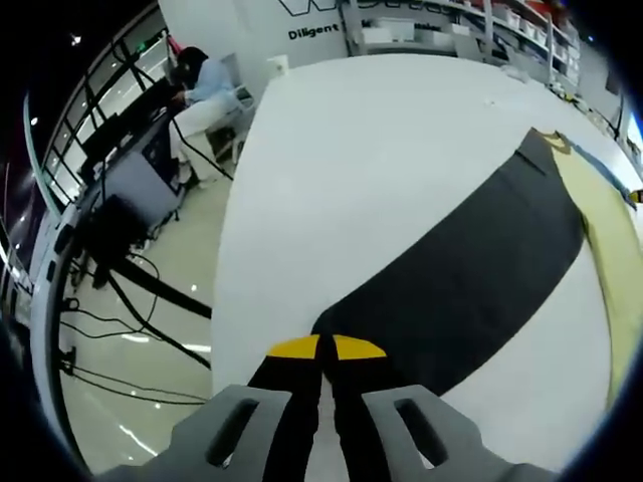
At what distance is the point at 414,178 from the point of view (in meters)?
0.188

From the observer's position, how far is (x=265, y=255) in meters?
0.175

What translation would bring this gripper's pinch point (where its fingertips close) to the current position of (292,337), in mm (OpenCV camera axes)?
(-20, 16, 10)

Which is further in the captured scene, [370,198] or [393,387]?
[370,198]

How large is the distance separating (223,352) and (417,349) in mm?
138

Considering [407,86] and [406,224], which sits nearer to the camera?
[406,224]

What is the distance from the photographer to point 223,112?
1263 millimetres

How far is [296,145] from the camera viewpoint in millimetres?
260

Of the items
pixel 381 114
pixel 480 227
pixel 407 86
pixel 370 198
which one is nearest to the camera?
pixel 480 227

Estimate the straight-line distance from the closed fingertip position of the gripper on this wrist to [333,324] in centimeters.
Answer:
0.7

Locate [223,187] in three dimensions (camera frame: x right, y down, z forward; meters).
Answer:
(-0.825, -0.429, 1.545)

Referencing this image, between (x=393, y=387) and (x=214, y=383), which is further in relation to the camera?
(x=214, y=383)

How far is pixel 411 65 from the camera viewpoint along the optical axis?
0.450m

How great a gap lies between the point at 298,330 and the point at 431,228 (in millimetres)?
127

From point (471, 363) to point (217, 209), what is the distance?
63.79 inches

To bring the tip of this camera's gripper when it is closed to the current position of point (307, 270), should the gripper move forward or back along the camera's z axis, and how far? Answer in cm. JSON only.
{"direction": "forward", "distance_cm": 3.5}

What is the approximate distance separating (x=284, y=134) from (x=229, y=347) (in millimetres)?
285

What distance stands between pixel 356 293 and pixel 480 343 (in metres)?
0.092

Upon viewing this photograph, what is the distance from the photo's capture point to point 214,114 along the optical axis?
1.226 metres

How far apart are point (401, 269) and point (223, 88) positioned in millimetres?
1859

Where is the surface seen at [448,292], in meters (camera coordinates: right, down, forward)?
(0.081, 0.035, 0.122)

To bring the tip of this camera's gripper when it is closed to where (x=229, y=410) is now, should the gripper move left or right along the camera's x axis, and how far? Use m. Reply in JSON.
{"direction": "left", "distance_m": 0.028}

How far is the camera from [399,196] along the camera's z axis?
0.180m

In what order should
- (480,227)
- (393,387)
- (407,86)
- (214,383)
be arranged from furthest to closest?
(407,86)
(480,227)
(214,383)
(393,387)

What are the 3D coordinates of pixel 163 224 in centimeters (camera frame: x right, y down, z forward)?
(-147.3, -14.5, 152.0)

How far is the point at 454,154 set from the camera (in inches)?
7.80

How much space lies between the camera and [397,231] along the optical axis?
162 millimetres
